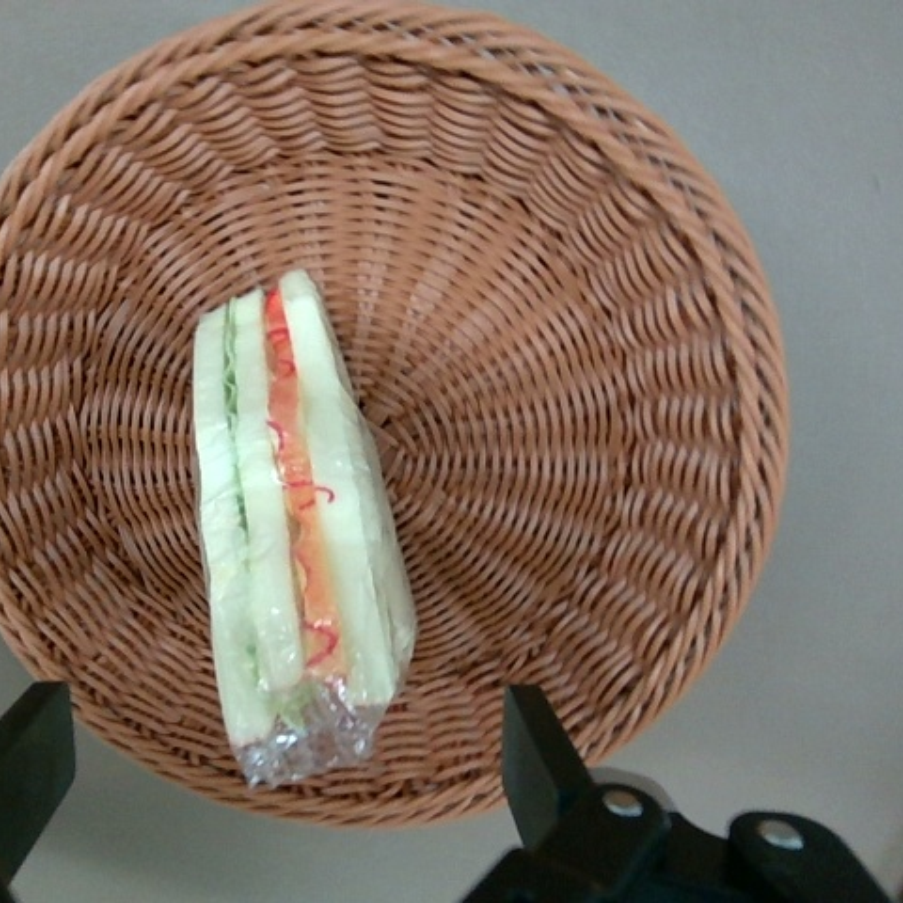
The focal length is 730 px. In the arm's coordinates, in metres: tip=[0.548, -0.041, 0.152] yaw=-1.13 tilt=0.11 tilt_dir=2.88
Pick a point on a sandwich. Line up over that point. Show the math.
Sandwich: at (294, 527)
Where the gripper would land: (310, 625)
Offset right in the picture: about -0.007 m
Offset up in the picture: about 0.021 m
Picture right, in the arm's axes = (cos(yaw), sin(yaw)) = (cos(-1.13), sin(-1.13)) = (0.427, -0.904)
Picture up, in the arm's axes = (-sin(yaw), cos(yaw)) = (0.904, 0.427)
Move = offset right * picture right + offset up * picture up = -0.007 * (0.427, -0.904) + 0.021 * (0.904, 0.427) = (0.016, 0.015) m
Goal = tip + move = (0.548, -0.041) + (0.016, 0.015) = (0.564, -0.026) m
Length of the move = sqrt(0.016^2 + 0.015^2) = 0.022 m
Lined up before moving (within 0.02 m)? 0.022 >= 0.02, so no
